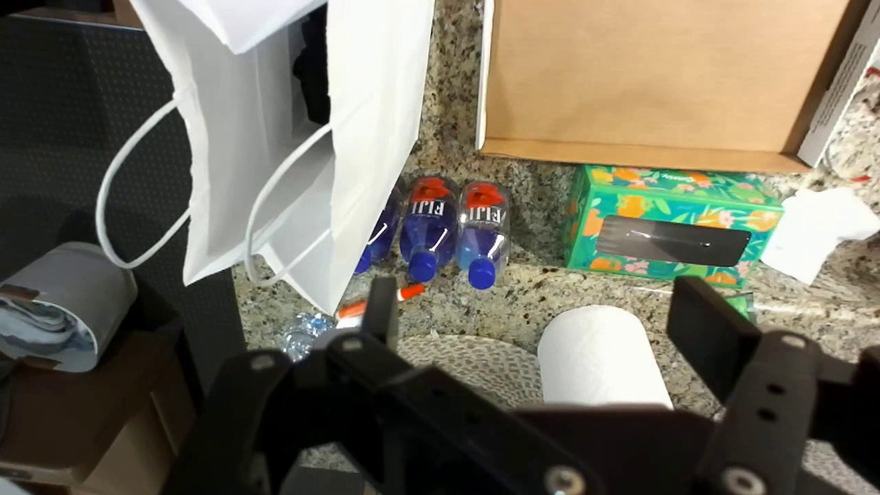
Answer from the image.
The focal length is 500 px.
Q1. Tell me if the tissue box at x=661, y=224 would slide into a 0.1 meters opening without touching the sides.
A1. no

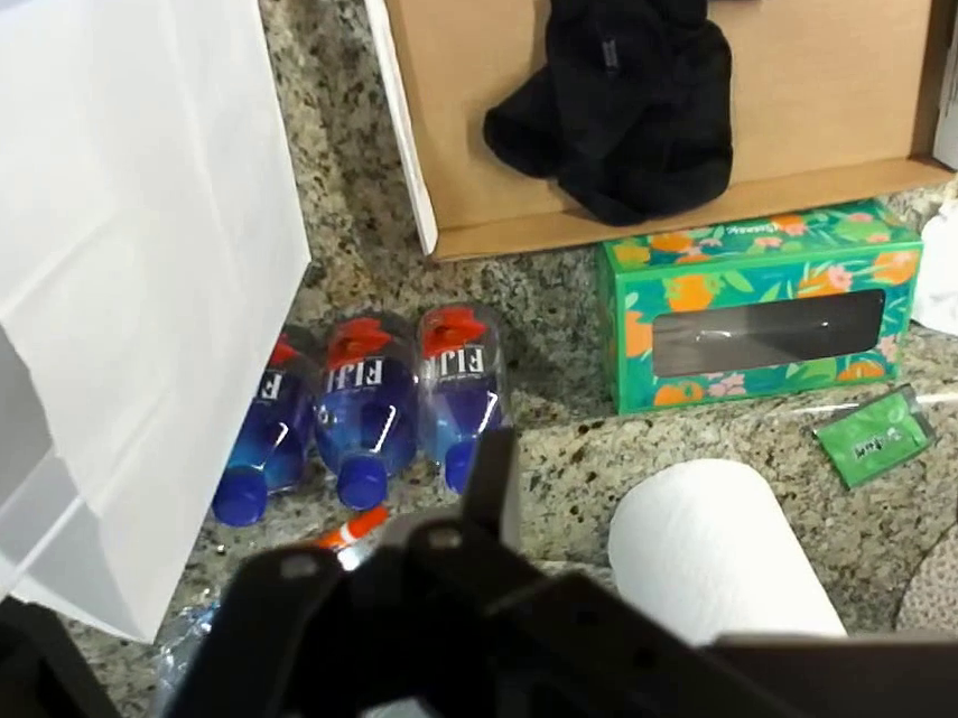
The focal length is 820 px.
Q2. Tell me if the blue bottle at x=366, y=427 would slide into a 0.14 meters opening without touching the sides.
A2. yes

